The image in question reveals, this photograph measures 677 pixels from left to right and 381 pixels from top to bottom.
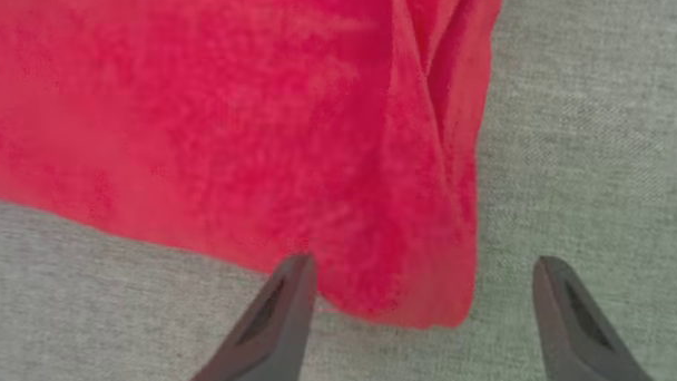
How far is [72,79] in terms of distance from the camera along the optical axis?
0.145 metres

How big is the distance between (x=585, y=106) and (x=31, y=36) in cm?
13.8

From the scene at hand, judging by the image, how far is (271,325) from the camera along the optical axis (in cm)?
8.8

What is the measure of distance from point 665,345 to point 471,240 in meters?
0.055

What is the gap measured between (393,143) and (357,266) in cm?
3.4

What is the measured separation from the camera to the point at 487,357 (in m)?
0.132

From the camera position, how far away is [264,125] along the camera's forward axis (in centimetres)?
13.5

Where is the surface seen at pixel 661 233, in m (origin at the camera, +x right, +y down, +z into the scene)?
(0.077, 0.011, 0.123)

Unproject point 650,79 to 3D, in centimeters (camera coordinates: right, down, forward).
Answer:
(7.6, -2.7, 12.3)

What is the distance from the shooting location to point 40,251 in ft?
0.502

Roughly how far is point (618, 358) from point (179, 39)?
0.116 m

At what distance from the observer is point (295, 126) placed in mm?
133

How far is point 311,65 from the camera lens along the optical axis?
0.128 m

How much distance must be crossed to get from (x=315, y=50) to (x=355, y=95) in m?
0.014

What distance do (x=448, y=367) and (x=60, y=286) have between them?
0.333 feet

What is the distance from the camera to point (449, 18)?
0.339 feet

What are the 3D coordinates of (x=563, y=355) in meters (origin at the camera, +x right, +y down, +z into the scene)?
(0.036, 0.026, 0.084)

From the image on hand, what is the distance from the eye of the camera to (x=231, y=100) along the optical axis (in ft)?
0.448
